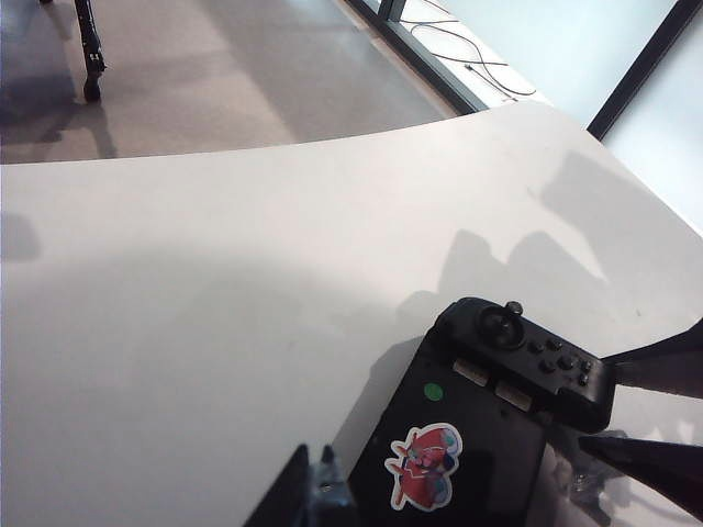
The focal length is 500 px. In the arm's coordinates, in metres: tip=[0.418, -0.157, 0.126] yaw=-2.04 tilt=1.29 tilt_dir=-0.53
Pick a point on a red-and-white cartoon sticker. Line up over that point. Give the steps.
Red-and-white cartoon sticker: at (425, 461)
Where the gripper would land: below the image
Error right in the image: about 0.068 m
Error up in the image: about 0.063 m
Image right, in the arm's axes = (cos(yaw), sin(yaw)) = (cos(-2.04), sin(-2.04)) = (-0.452, -0.892)
Image up, in the arm's axes = (-sin(yaw), cos(yaw)) = (0.892, -0.452)
Move = error right * image right + error up * image up = 0.068 * (-0.452, -0.892) + 0.063 * (0.892, -0.452) = (0.025, -0.089) m
New position = tip + move = (0.418, -0.157) + (0.025, -0.089) = (0.443, -0.246) m
Length of the move = sqrt(0.025^2 + (-0.089)^2) = 0.092 m
Lined up to begin with (within 0.02 m)? 0.092 >= 0.02, so no
